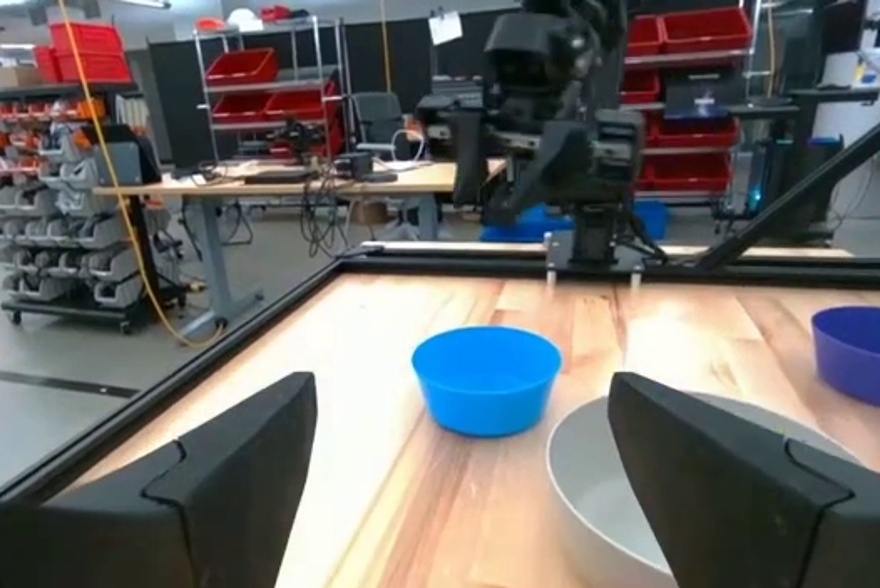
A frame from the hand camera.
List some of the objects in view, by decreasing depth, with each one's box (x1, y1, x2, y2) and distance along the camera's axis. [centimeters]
- red plastic bin: [212, 92, 271, 124]; 485.0 cm
- red plastic bin: [206, 49, 278, 85]; 471.0 cm
- red plastic bin: [264, 82, 340, 121]; 461.8 cm
- red plastic bin: [649, 154, 731, 193]; 368.5 cm
- red plastic bin: [651, 117, 739, 149]; 365.4 cm
- red plastic bin: [661, 7, 753, 54]; 345.3 cm
- red plastic bin: [33, 45, 62, 84]; 247.0 cm
- red plastic bin: [50, 22, 124, 55]; 246.5 cm
- red plastic bin: [57, 52, 132, 82]; 244.9 cm
- blue bowl: [412, 327, 562, 437]; 48.4 cm

